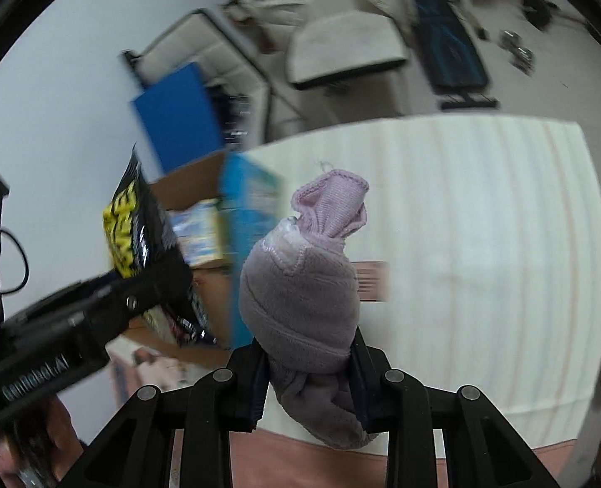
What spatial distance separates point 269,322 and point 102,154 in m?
0.947

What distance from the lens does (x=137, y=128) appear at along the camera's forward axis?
2.562ft

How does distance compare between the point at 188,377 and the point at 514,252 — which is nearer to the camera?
the point at 514,252

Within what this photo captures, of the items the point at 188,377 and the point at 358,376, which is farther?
the point at 188,377

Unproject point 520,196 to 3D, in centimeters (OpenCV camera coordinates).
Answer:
(27.3, -6.5, 22.9)

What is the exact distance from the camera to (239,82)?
787 mm

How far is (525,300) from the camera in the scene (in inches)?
8.43

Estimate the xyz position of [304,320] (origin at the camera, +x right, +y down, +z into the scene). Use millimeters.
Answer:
(2, 29, 94)

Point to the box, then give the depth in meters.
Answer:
[193,186], 0.344 meters

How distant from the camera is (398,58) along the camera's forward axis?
0.626 meters

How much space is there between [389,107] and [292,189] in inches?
38.45

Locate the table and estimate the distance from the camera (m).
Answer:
[477,249], 0.252 m

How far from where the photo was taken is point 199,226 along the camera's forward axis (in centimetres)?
37.7

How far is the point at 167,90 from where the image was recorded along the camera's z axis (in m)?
0.696

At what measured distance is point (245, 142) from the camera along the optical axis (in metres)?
0.825

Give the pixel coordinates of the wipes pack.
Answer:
(136,223)

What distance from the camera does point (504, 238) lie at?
23.7 centimetres

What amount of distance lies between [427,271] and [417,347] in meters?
0.094

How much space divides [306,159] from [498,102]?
115.0cm

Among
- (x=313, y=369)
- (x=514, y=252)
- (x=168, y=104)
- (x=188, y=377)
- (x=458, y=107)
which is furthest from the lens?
(x=458, y=107)
